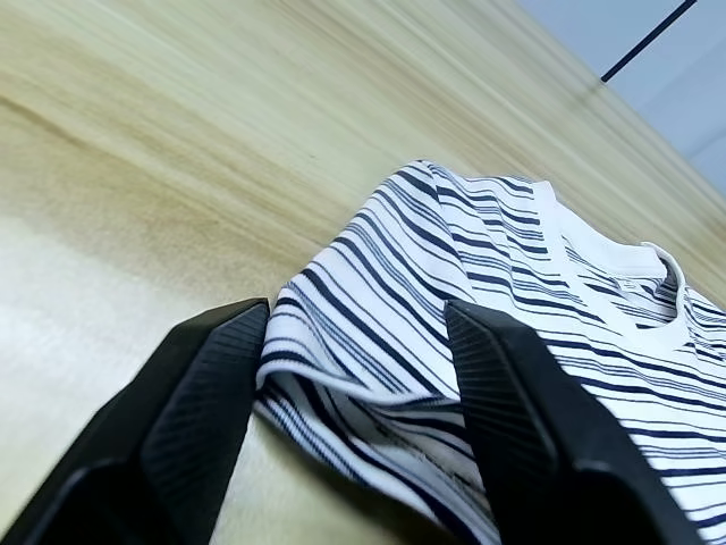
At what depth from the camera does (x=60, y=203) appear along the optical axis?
83mm

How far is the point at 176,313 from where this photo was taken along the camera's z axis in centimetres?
8.7

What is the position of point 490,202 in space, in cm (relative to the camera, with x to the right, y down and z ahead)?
(6.5, -4.7, 18.1)

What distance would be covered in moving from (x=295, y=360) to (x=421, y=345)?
0.04 m

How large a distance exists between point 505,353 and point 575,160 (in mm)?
339

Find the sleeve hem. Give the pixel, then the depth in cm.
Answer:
[364, 386], 9.3 cm

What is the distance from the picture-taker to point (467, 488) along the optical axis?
0.302ft

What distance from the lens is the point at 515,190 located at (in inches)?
7.77

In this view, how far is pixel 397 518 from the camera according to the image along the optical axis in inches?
3.37

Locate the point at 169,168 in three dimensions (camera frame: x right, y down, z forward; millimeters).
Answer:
(-60, -38, 105)

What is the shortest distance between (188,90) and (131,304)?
0.281 feet

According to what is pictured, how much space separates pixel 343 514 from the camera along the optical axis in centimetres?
8.4

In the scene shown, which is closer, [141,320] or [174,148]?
[141,320]

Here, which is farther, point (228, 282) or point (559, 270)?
point (559, 270)

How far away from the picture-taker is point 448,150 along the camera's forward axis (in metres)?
0.20

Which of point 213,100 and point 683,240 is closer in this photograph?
point 213,100

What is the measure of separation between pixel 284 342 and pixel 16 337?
0.172 feet

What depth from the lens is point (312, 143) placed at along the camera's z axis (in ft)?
0.47
